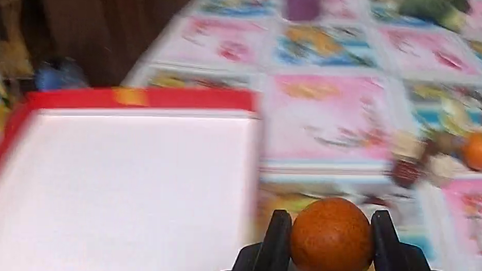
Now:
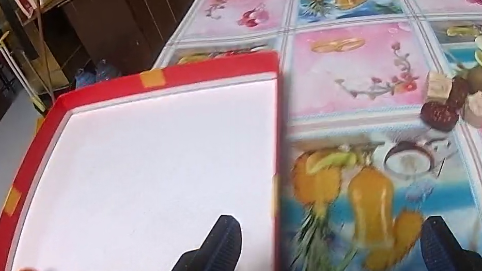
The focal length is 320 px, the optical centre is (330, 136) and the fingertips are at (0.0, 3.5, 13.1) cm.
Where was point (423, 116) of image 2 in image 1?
[388, 171]
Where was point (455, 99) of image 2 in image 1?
[419, 158]
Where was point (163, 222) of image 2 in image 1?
[129, 244]
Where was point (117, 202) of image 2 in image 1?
[83, 216]
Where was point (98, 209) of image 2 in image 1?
[63, 220]
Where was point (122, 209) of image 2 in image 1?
[88, 225]
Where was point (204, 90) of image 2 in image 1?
[178, 117]
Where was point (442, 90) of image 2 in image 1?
[407, 149]
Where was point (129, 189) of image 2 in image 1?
[97, 205]
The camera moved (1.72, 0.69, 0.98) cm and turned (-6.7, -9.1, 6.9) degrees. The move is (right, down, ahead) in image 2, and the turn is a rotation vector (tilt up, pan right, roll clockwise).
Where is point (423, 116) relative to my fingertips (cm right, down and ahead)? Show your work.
Match in image 1: (388, 171)
Lens distortion: too large to triangulate
Estimated depth ≈ 22.3 cm
Right of the camera ≈ 6.7 cm
Down from the camera ≈ -1.5 cm
Offset = (right, down, depth) - fingertips = (6.7, -1.5, 22.3) - (0.0, 3.5, 13.1) = (6.7, -5.0, 9.2) cm
Between the fingers? no
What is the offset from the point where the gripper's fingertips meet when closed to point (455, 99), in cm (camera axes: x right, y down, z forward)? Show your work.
Match in image 1: (419, 158)
Lens distortion: too large to triangulate
Estimated depth ≈ 22.7 cm
Right of the camera ≈ 9.4 cm
Down from the camera ≈ -2.8 cm
Offset = (right, down, depth) - fingertips = (9.4, -2.8, 22.7) - (0.0, 3.5, 13.1) = (9.4, -6.3, 9.6) cm
Between the fingers? no
